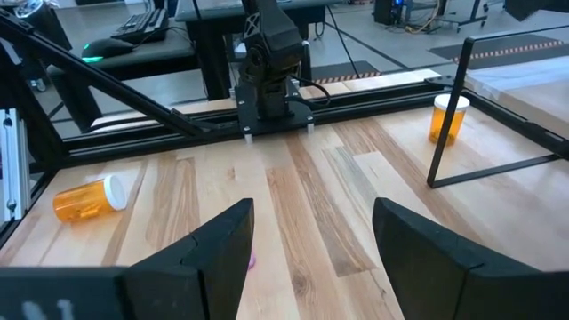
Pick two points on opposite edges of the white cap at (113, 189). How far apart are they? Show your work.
Physical size ≈ 4.4 cm
Endpoints: (109, 176), (120, 209)
Size in pixels = √((120 − 109)² + (209 − 176)²) = 35 px
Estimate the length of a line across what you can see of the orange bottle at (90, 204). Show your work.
Physical size ≈ 4.1 cm
Endpoints: (84, 185), (94, 216)
Size in pixels = √((94 − 84)² + (216 − 185)²) = 33 px
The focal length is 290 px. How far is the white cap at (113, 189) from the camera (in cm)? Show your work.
Depth = focal length × physical size ÷ size in pixels = 290 × 4.4 ÷ 35 = 36.5 cm
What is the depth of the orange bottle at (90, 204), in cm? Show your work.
Depth = focal length × physical size ÷ size in pixels = 290 × 4.1 ÷ 33 = 36.0 cm
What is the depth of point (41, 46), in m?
0.36
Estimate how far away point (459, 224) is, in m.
0.32
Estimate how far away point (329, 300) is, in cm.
25.7
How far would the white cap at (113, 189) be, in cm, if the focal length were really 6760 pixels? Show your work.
Depth = focal length × physical size ÷ size in pixels = 6760 × 4.4 ÷ 35 = 849.8 cm
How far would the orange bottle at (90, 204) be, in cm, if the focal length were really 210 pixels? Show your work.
Depth = focal length × physical size ÷ size in pixels = 210 × 4.1 ÷ 33 = 26.1 cm
